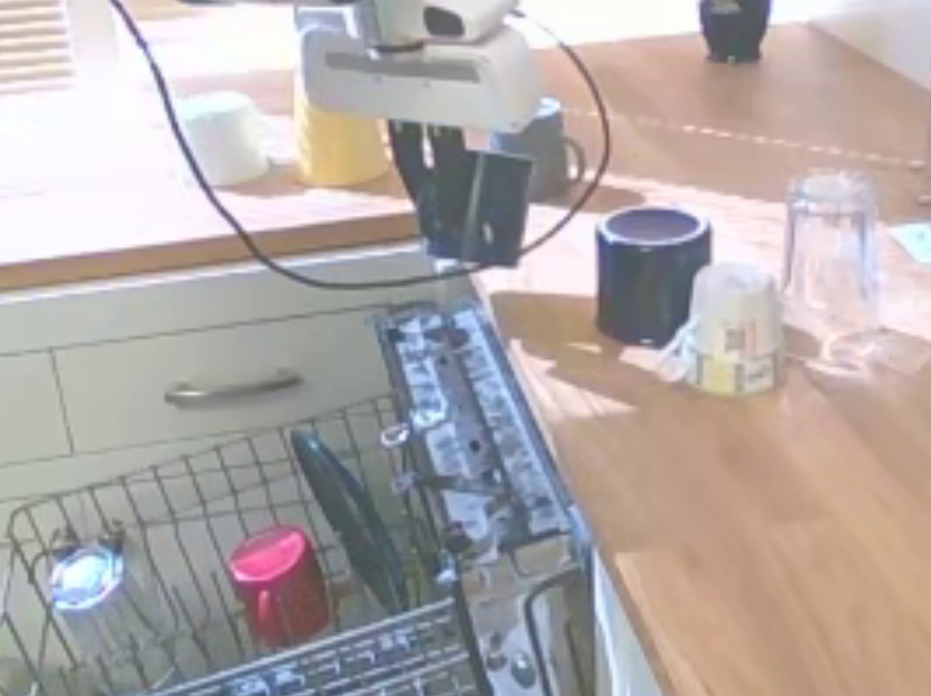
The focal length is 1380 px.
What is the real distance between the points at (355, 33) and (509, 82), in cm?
12.1
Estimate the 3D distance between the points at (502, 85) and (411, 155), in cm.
13.0
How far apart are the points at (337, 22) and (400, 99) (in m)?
0.078
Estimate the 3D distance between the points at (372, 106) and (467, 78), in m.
0.097
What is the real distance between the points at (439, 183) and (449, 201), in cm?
1.7
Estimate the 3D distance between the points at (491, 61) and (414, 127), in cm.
12.1
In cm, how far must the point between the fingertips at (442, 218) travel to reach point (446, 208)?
2.6
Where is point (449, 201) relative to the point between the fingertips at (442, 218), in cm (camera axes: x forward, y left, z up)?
-2.8, -0.7, 1.3
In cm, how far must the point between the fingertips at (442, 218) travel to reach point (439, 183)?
4.4
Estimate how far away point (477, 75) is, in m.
1.008
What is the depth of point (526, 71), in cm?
101.0
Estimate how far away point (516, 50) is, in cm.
100.0
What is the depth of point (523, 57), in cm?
100.7
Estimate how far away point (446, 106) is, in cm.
103.6
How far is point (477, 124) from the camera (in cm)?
102.9
